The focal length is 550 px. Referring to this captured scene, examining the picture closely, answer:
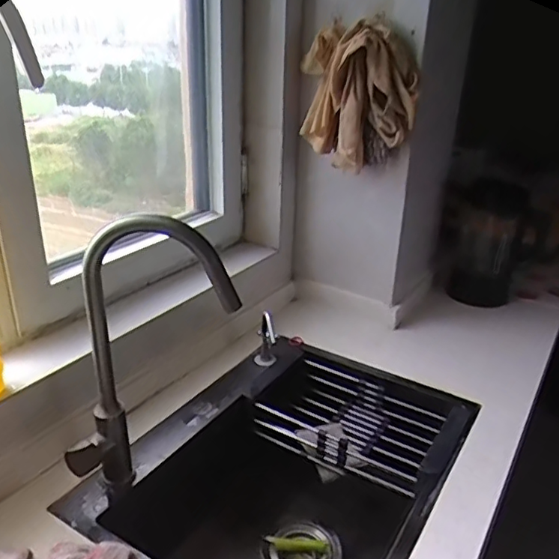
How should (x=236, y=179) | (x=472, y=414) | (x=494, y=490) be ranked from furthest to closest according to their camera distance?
(x=236, y=179)
(x=472, y=414)
(x=494, y=490)

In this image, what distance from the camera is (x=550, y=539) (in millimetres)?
1738

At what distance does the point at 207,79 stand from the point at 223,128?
10.6 cm

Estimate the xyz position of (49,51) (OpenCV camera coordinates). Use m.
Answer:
(-0.563, -0.559, 1.346)

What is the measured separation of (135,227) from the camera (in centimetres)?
65.3

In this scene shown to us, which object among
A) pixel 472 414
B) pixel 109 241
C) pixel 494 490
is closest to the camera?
pixel 109 241

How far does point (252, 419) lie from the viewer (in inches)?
42.41

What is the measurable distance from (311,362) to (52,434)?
1.795 ft

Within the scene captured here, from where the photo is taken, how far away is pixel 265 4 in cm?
112.5

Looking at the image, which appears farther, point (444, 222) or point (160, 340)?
point (444, 222)

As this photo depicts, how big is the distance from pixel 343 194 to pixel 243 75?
0.341m

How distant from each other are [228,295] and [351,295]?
0.668 metres

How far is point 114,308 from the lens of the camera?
1131mm

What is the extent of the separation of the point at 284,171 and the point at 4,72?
65.6 cm

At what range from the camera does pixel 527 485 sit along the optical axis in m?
1.775

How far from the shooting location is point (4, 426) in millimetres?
806

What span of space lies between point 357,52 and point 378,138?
16.6 centimetres

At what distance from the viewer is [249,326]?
123.7cm

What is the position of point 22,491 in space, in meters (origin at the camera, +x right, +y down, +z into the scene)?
(-0.385, 0.317, 0.823)

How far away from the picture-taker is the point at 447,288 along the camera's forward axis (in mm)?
1446

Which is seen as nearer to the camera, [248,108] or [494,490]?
[494,490]

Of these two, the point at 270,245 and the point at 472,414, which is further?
the point at 270,245

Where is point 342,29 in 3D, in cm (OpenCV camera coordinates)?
(11.8, -46.4, 102.1)
